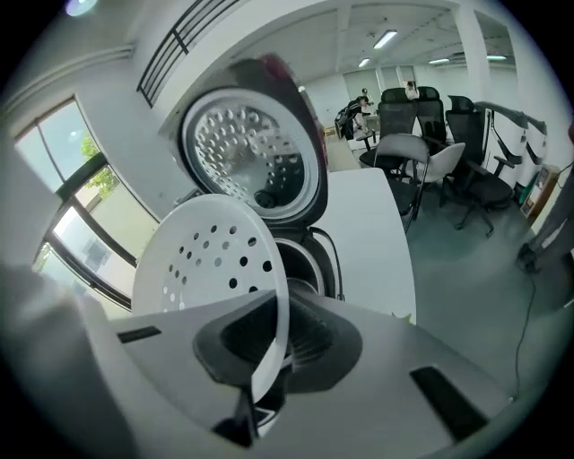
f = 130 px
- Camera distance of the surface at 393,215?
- 0.408 m.
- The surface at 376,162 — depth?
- 1.081 m.
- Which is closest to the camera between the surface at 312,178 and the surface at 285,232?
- The surface at 312,178.
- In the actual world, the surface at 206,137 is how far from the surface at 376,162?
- 1.419 m.
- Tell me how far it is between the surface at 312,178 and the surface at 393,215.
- 0.422 m.
